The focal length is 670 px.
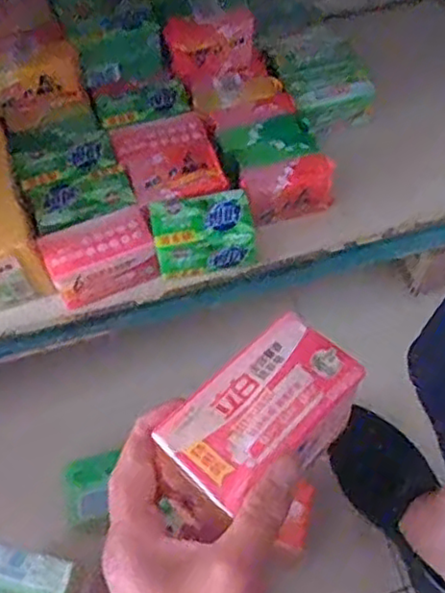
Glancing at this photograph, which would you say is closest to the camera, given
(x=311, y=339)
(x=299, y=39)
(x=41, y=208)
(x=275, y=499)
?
(x=275, y=499)

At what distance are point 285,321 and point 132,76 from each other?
1.606 feet

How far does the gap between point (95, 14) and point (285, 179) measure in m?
0.285

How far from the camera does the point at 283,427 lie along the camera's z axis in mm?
345

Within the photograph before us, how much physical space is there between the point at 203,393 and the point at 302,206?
0.435 metres

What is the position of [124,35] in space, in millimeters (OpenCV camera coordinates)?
(-112, -300, 752)

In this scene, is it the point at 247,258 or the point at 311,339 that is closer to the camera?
the point at 311,339

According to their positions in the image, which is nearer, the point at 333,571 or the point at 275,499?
the point at 275,499

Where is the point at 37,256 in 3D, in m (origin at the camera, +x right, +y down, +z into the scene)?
(-0.185, -0.042, 0.680)

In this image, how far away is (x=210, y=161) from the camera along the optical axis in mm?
737

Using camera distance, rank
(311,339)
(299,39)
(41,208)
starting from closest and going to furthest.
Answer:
(311,339)
(41,208)
(299,39)

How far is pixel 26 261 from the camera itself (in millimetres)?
681

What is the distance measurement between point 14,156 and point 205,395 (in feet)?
1.549

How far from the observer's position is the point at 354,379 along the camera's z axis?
367mm

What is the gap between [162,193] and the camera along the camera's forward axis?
2.363 ft

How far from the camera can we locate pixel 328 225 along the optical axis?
29.79 inches

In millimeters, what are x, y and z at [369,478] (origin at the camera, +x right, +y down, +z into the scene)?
(175, 214, 801)

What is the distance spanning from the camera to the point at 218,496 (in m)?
0.325

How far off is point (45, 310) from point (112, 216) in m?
0.124

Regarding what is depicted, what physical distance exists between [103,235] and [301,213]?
22.2cm

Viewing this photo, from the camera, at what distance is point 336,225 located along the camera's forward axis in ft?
2.488

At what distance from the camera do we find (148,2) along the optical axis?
2.446 feet
